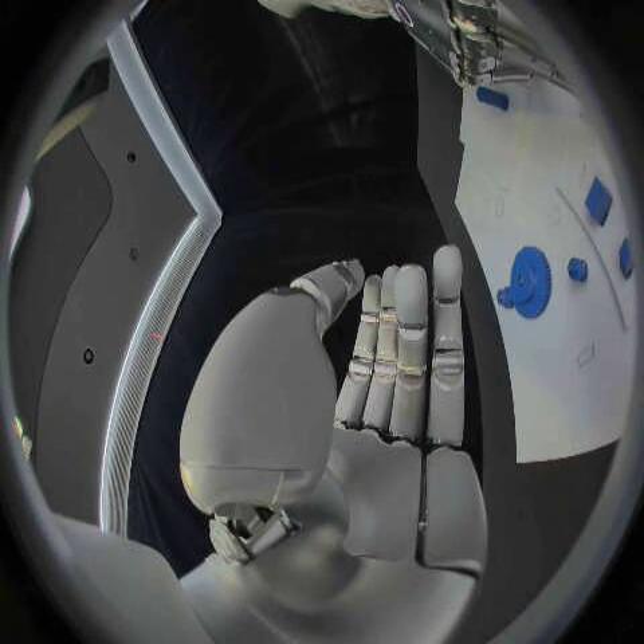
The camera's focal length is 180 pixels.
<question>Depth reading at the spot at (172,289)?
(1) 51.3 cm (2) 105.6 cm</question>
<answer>2</answer>
